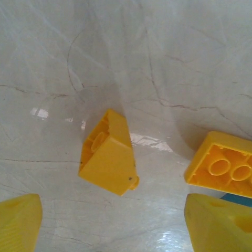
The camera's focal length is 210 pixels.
<question>left or right of the jaws: the upturned yellow rectangular brick near 235,166</question>
<answer>right</answer>
<question>Find the offset of the yellow sloped plastic brick near 106,152 from the fingertip point, expressed in the gripper frame. I need it in centimeters. Round it. Digits only. Use signs: + is right and up and forward.</question>
<answer>0, 2, 2</answer>
